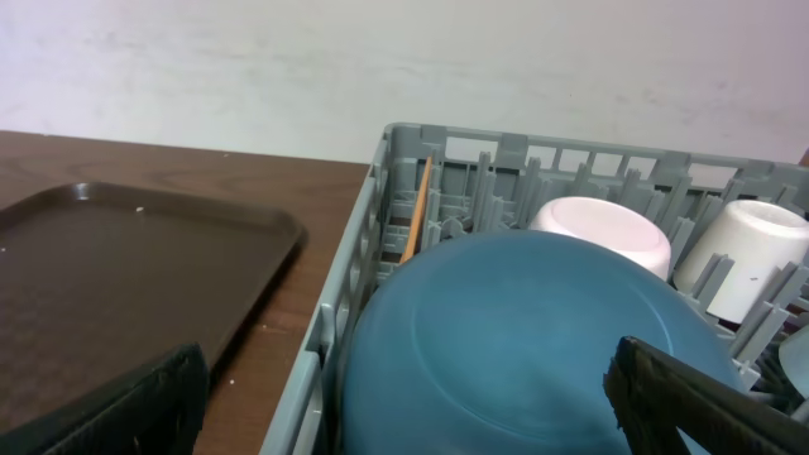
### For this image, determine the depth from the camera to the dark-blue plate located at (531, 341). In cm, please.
18.1 cm

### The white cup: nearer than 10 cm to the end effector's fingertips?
no

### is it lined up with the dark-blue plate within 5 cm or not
no

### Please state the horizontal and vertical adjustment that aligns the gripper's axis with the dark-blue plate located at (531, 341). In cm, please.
right 5.7 cm; down 5.1 cm

